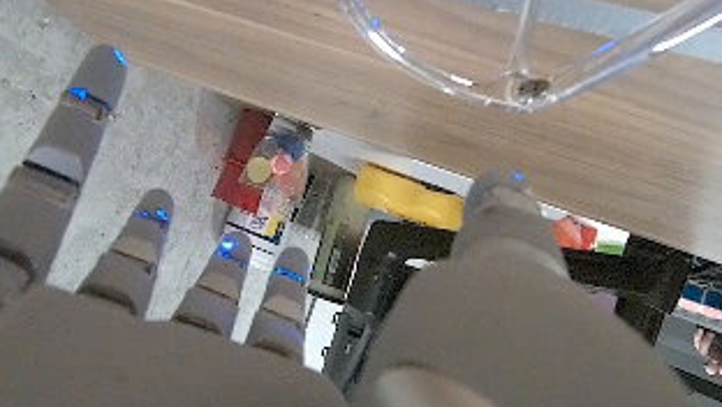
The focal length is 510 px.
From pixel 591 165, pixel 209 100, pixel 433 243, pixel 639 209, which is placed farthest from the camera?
pixel 209 100

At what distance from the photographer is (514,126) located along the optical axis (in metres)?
0.295

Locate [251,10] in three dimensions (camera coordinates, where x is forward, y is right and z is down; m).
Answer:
(0.263, -0.059, -0.094)

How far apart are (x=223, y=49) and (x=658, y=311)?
1.293 ft

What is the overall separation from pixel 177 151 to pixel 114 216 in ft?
0.382

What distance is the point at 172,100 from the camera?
57.5 centimetres

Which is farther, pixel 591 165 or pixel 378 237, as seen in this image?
pixel 378 237

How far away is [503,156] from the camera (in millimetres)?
348

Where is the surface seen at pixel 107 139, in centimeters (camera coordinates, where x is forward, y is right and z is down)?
(49.2, -26.1, -6.0)

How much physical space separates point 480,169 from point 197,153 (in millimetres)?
422

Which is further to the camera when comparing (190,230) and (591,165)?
(190,230)

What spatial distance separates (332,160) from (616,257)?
456mm

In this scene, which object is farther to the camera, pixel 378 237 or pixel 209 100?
pixel 209 100

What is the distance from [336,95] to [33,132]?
0.869 ft

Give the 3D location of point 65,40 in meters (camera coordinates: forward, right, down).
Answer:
(0.402, -0.251, -0.128)

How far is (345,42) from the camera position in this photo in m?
0.263

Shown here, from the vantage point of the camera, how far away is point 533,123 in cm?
28.4

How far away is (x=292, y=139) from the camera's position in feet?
2.159

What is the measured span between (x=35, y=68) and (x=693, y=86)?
16.63 inches

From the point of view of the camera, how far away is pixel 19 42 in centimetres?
35.5

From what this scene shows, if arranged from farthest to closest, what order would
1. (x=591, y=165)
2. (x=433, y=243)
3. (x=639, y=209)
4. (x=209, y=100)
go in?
(x=209, y=100), (x=433, y=243), (x=639, y=209), (x=591, y=165)

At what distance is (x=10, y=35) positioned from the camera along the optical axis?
1.135 feet

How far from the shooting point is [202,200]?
29.11 inches
